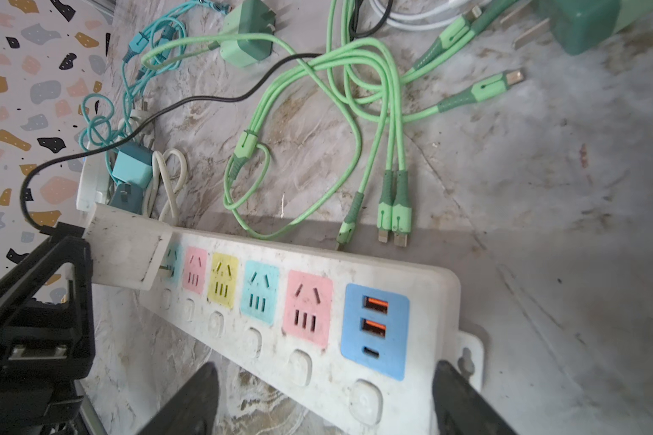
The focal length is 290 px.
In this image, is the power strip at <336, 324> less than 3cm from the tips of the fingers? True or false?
false
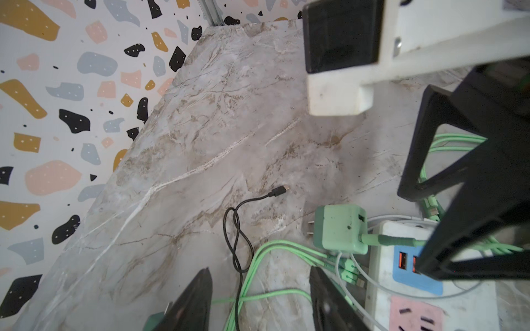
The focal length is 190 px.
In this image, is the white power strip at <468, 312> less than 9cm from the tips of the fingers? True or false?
false
